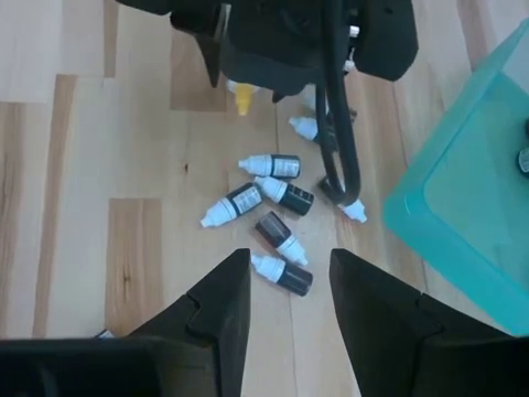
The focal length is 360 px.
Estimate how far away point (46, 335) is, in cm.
23.3
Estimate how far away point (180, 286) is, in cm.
25.9
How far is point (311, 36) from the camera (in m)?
0.163
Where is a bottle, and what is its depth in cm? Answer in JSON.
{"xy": [241, 200], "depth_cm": 26.6}
